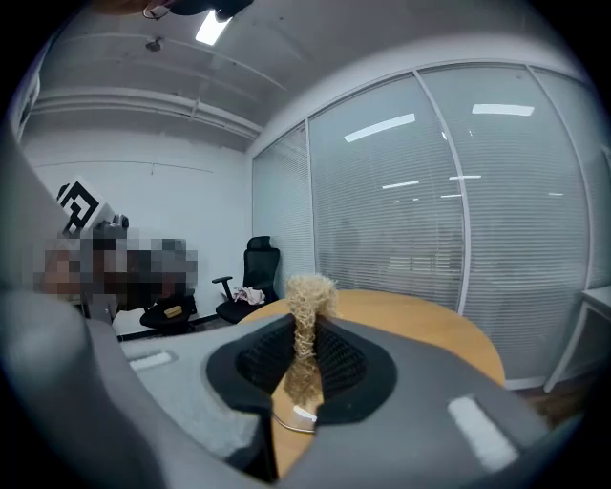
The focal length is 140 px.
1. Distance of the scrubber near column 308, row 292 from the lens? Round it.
Roughly 10 centimeters.
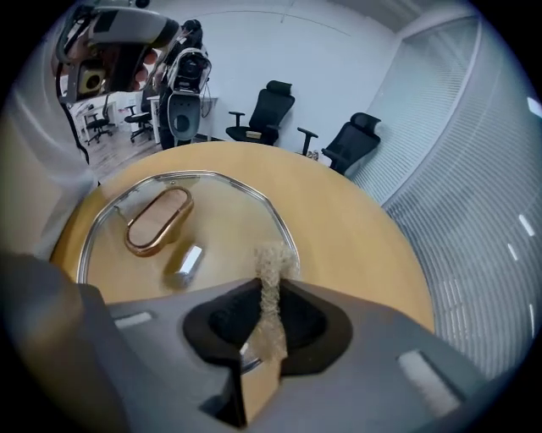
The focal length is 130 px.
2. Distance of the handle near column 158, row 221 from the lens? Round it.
Roughly 8 centimeters.
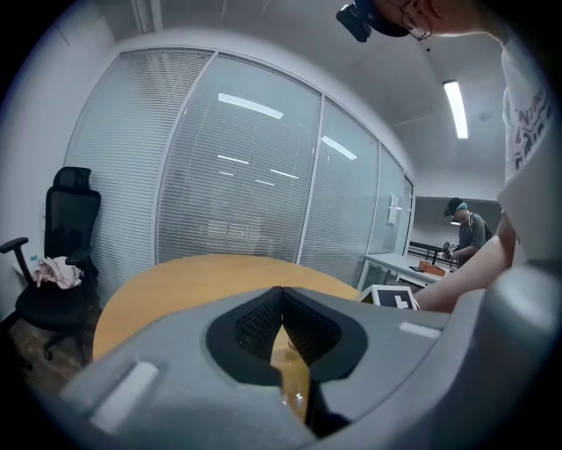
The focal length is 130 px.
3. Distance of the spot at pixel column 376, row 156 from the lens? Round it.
Roughly 150 centimeters.
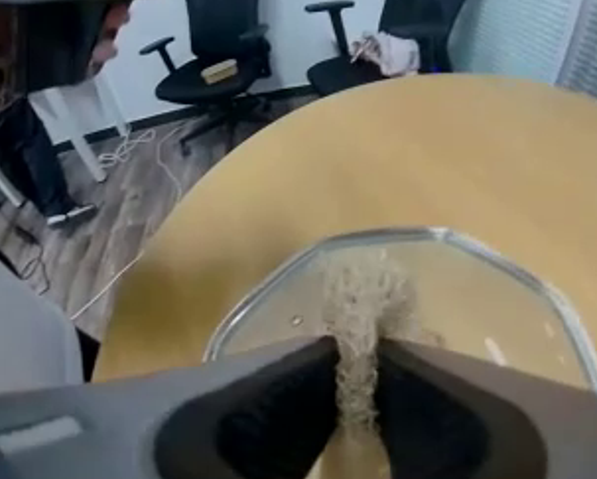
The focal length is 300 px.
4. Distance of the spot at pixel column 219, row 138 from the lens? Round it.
Roughly 173 centimeters.
